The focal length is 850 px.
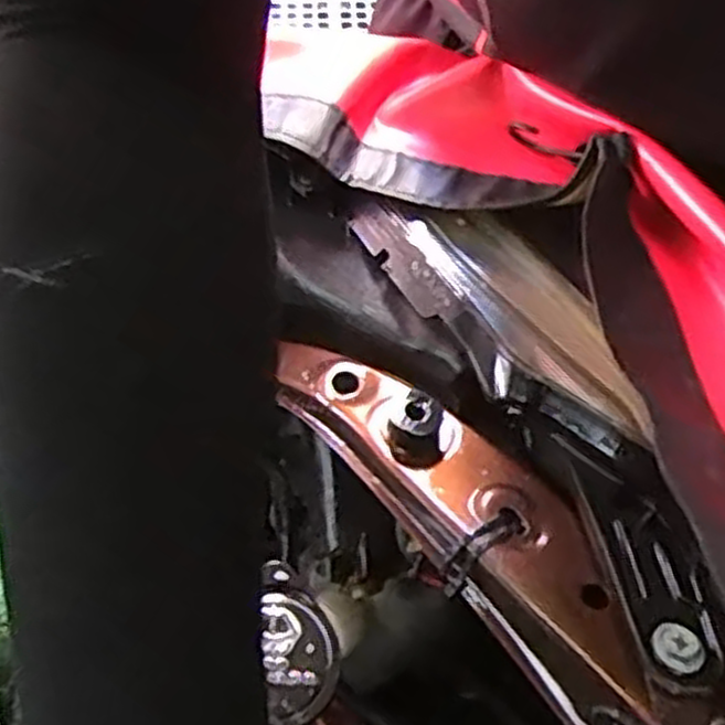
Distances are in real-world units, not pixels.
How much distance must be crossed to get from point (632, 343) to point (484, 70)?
0.601 ft

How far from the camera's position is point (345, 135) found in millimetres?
435

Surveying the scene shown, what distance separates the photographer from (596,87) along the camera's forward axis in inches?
15.10

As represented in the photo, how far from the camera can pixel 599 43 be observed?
1.138 ft

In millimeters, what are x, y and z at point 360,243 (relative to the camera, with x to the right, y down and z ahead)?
(-2, -62, 433)

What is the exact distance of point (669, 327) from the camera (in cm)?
37.5

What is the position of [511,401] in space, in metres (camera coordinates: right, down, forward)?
(0.060, 0.014, 0.365)

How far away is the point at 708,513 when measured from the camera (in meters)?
0.319

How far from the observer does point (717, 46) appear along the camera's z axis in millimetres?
320

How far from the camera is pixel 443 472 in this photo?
14.19 inches

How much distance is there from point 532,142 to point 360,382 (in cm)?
15.8

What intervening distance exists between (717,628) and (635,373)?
0.318 feet

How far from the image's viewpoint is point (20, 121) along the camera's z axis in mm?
209

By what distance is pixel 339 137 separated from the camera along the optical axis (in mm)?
431

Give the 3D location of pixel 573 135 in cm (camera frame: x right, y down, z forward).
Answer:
(10.6, -11.7, 43.6)
